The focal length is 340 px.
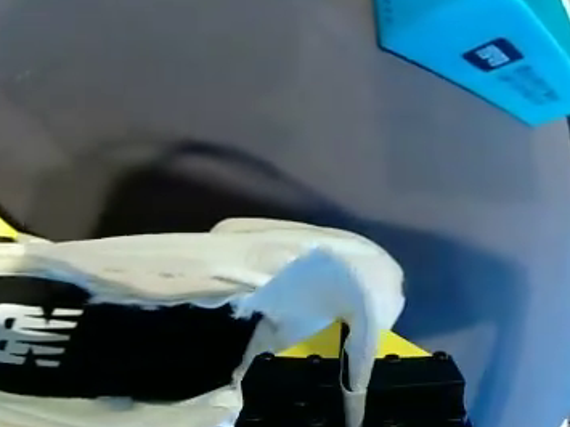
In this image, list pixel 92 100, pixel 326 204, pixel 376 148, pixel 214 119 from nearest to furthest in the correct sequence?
1. pixel 92 100
2. pixel 214 119
3. pixel 326 204
4. pixel 376 148

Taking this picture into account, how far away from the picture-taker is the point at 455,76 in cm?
33.2

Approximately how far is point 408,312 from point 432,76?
256 millimetres

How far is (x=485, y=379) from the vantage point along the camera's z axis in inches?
12.56

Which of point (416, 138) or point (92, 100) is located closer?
point (92, 100)

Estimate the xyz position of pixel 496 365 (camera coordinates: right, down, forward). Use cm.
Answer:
(25.3, 19.7, 33.2)

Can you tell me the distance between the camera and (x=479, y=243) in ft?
1.10

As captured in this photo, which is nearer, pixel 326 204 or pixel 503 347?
pixel 326 204

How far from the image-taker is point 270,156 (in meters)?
0.23

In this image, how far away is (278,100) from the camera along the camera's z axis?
23.9 cm

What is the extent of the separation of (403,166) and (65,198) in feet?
0.89

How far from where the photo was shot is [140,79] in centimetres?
19.4

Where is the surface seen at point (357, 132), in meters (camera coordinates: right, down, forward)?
(0.059, -0.067, 0.270)

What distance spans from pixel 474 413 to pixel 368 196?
29.7cm

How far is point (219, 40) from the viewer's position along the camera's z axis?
0.22 m

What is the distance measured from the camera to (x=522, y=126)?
1.441 ft

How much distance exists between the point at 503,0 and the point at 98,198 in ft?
1.08
